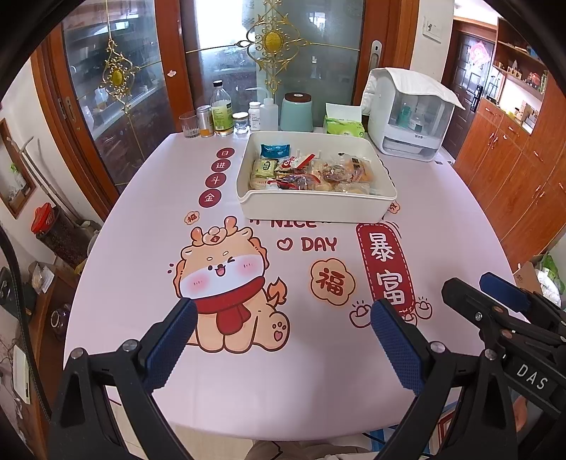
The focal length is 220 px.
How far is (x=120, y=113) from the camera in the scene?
645mm

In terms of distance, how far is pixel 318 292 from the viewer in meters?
0.35

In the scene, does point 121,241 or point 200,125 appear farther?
point 200,125

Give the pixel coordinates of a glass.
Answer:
(188, 123)

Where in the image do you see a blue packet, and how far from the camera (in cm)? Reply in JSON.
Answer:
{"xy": [275, 151], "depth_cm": 53.0}

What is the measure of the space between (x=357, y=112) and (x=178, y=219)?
0.64 meters

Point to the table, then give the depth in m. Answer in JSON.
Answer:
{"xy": [247, 396], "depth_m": 0.252}

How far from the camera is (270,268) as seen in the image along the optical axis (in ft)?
1.24

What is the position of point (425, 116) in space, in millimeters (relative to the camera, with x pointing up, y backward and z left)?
(390, -491, -454)

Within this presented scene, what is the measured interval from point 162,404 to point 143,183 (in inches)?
22.12

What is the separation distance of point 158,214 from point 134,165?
70.8 centimetres

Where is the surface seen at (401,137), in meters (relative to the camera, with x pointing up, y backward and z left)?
(0.315, -0.545, -0.371)

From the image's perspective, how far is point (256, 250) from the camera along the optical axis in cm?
40.1

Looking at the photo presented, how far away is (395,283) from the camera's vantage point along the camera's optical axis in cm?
35.9

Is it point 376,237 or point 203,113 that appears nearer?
point 376,237

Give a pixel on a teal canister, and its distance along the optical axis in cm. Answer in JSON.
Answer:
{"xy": [297, 113], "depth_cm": 60.2}

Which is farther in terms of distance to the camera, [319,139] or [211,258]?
[319,139]

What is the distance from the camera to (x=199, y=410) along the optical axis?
0.759ft

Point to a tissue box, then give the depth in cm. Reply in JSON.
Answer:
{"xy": [343, 122], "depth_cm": 61.5}

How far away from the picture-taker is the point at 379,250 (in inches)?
15.85

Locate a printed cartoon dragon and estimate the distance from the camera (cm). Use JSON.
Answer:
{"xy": [226, 280], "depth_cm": 36.4}

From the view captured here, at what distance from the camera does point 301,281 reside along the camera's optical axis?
1.196ft

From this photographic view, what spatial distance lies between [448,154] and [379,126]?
250.5 cm
